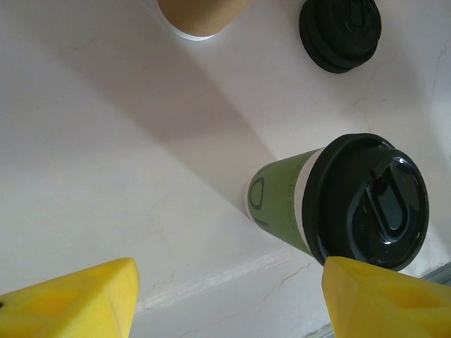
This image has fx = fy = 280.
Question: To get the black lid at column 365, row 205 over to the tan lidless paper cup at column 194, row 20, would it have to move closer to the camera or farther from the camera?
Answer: farther

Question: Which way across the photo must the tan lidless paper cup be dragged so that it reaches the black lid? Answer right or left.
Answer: right

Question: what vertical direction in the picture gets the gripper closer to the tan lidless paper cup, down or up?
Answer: up

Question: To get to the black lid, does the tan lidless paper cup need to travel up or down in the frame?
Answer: down

